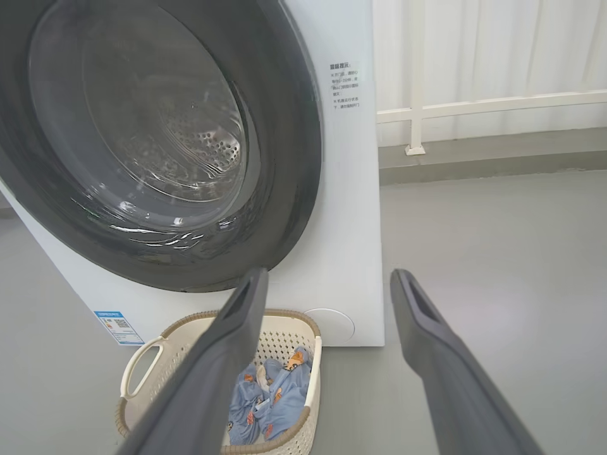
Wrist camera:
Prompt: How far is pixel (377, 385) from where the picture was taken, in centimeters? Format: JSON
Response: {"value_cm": 51.5}

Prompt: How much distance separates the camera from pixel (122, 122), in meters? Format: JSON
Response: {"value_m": 0.434}

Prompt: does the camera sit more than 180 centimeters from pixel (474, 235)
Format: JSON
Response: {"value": false}

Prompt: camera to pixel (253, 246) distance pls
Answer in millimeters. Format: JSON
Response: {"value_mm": 413}

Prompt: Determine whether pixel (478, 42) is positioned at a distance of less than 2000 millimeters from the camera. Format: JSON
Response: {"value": true}

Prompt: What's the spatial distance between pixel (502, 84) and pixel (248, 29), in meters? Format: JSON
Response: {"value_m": 1.111}

